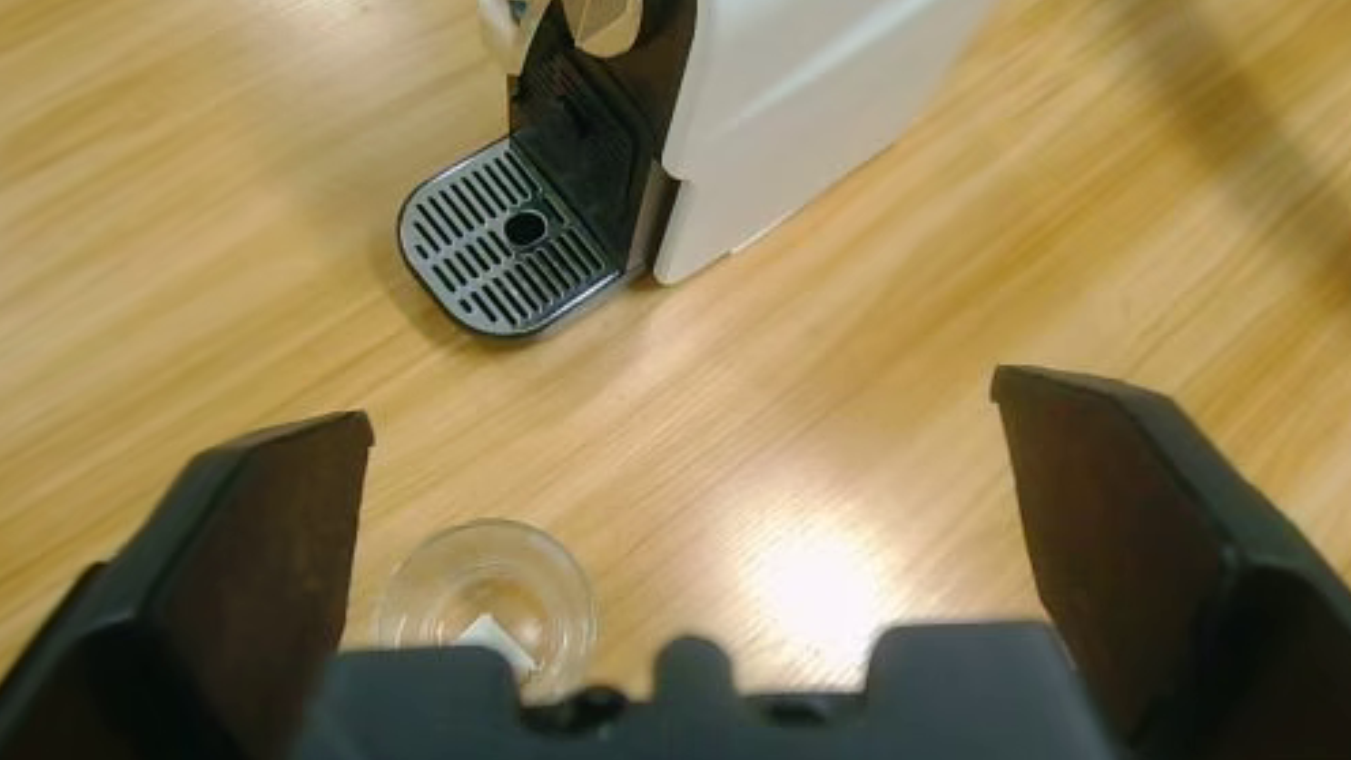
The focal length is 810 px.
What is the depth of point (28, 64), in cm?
35.9
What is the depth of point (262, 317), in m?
0.354
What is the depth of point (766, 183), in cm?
35.2
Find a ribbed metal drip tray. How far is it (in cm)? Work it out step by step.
Position in the image: (491, 238)
Endpoints: (441, 173), (555, 319)
Size in pixels = √((555 − 441)² + (319 − 173)²) = 185 px
Physical size ≈ 8.3 cm
Depth = focal length × physical size ÷ size in pixels = 810 × 8.3 ÷ 185 = 36.3 cm
